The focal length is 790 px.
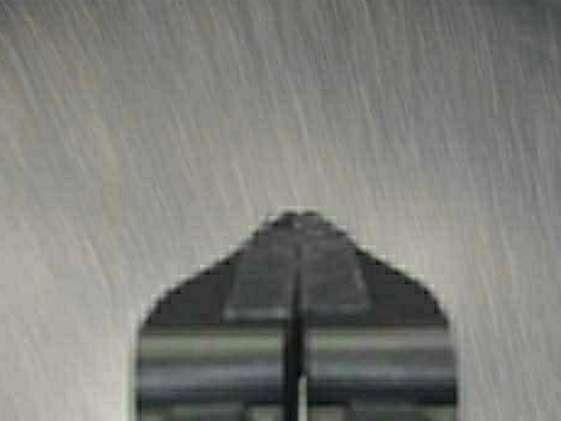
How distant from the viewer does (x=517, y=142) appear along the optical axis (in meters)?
1.24

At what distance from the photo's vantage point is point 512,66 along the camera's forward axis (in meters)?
1.31

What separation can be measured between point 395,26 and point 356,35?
0.07 meters

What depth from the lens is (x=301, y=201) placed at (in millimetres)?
1112

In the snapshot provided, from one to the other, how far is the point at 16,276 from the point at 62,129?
0.725ft

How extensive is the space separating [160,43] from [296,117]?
239mm

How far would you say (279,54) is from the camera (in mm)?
1238

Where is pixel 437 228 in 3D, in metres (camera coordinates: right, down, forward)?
(0.228, 0.027, 1.135)

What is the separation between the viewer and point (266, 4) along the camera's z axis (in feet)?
4.21

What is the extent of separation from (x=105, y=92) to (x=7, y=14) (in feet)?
0.65

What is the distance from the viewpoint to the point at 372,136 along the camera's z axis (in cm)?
119.3

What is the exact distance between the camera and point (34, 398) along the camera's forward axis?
3.073 ft

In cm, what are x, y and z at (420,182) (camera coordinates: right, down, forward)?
(20.9, -4.2, 116.9)

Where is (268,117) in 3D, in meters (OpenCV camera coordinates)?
(-0.017, -0.139, 1.174)

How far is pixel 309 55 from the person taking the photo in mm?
1247

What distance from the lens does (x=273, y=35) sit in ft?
4.11

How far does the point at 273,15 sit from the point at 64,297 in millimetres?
571

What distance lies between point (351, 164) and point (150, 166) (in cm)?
29.2
